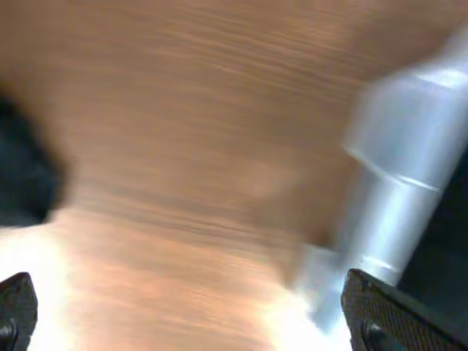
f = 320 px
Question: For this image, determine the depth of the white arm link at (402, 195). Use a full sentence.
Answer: The distance between the lens and the white arm link at (402, 195) is 308 mm.

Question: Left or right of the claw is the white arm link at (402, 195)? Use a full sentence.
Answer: With respect to the fingers, the white arm link at (402, 195) is located on the right.

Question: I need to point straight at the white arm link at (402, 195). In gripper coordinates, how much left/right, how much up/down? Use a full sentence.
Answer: To line the gripper up with the white arm link at (402, 195) in its own frame, it should move 207 mm to the right and 80 mm down.

